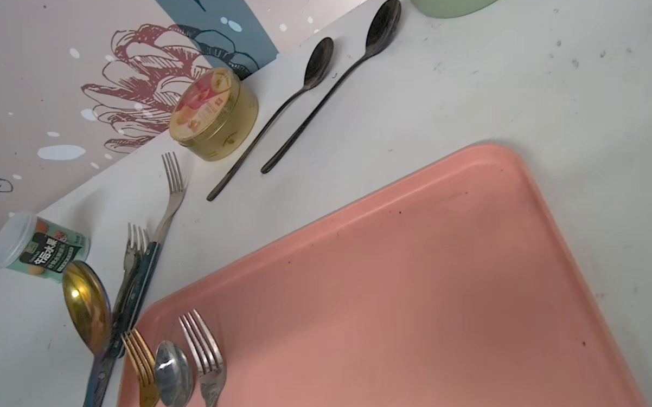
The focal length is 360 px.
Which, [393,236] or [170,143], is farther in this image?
[170,143]

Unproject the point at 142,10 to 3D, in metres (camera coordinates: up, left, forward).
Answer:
(0.207, 0.208, 0.484)

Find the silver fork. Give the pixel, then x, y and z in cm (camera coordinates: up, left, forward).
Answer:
[204, 360], at (-12.3, 9.8, 31.3)

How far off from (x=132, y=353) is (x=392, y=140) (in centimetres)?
29.7

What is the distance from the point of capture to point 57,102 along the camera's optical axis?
0.56m

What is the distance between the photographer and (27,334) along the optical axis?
0.51m

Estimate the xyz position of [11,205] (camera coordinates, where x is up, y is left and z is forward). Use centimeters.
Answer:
(-0.8, 50.8, 68.5)

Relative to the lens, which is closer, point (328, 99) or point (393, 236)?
point (393, 236)

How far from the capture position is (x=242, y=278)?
0.34 metres

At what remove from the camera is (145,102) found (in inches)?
22.09

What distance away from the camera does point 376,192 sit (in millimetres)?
307

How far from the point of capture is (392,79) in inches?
14.07

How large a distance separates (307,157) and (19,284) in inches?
19.58

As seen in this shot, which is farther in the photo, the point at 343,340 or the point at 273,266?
the point at 273,266

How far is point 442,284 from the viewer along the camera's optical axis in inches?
9.16

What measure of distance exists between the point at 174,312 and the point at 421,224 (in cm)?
25.5

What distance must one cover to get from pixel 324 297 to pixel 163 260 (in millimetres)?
228

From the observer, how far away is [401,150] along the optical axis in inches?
12.23
